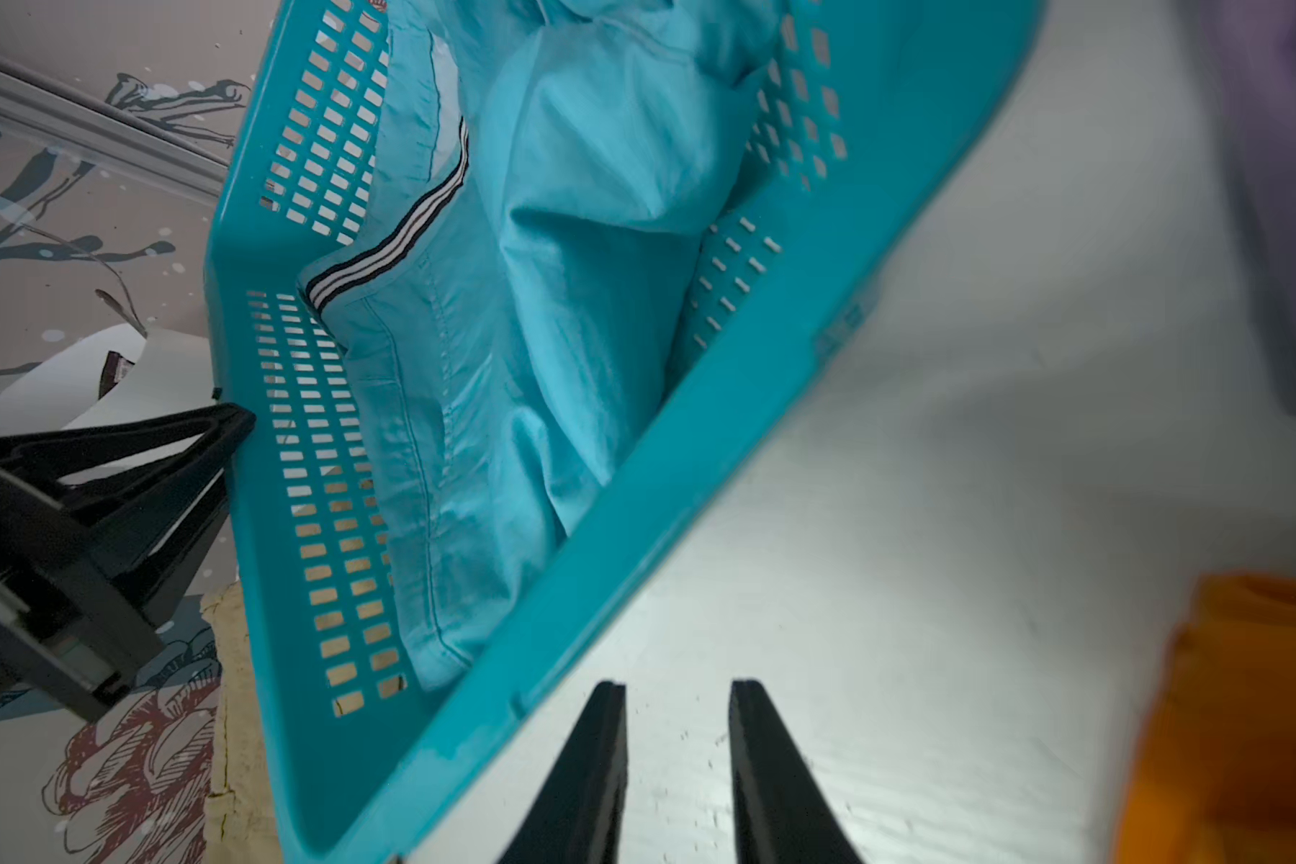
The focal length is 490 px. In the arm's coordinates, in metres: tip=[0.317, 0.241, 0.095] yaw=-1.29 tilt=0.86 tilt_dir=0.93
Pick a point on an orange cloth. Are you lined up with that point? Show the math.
Orange cloth: at (1219, 781)
Where the gripper would land, going straight down: (814, 632)
Offset right in the picture ≈ 0.090 m
Offset up in the picture ≈ -0.018 m
Picture right, in the arm's axes = (cos(yaw), sin(yaw)) = (cos(-1.29), sin(-1.29)) = (0.277, -0.961)
Picture up, in the arm's axes = (-sin(yaw), cos(yaw)) = (0.961, 0.277)
Move = offset right × picture right + offset up × picture up = 0.090 × (0.277, -0.961) + (-0.018) × (0.961, 0.277) = (0.008, -0.091) m
Goal = tip + move = (0.317, 0.241) + (0.008, -0.091) = (0.325, 0.150) m
Distance to move = √(0.008² + (-0.091)²) = 0.091 m
Lined up (within 0.02 m)? 0.091 ≥ 0.02, so no
